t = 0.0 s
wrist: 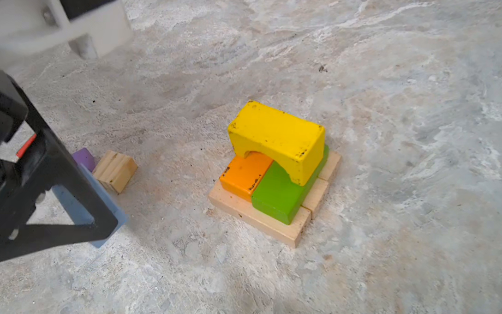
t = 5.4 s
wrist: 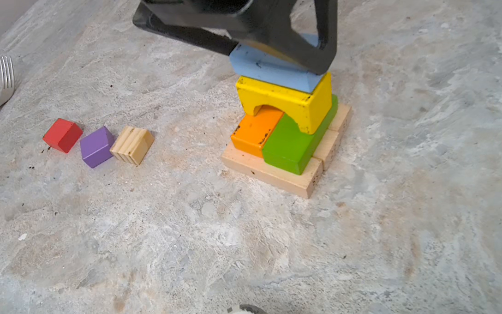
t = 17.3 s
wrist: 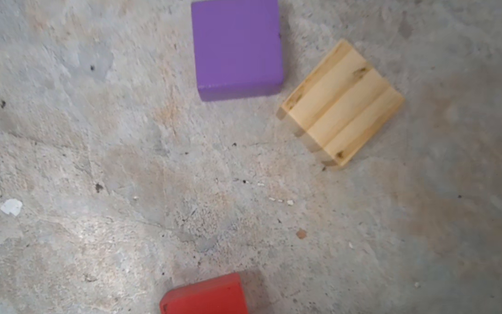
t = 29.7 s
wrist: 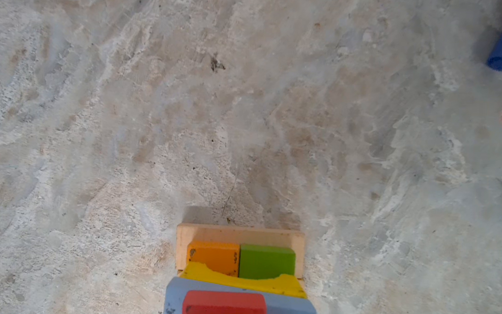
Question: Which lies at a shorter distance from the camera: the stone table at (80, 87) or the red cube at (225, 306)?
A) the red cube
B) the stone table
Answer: A

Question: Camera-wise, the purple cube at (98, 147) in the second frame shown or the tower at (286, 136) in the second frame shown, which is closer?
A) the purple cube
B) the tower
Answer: B

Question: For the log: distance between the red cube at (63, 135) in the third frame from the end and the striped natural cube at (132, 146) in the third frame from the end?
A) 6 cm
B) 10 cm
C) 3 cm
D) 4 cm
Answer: B

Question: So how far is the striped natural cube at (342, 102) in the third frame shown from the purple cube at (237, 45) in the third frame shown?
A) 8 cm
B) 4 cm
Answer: B

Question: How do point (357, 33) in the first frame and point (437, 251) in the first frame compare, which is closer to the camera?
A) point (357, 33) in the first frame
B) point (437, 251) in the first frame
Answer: B

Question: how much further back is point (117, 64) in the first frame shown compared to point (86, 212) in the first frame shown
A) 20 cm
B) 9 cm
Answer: A

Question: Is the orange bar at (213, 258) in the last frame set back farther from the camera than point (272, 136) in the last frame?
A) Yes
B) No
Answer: B

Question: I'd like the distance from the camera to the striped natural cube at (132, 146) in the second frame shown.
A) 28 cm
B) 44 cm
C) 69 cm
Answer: A

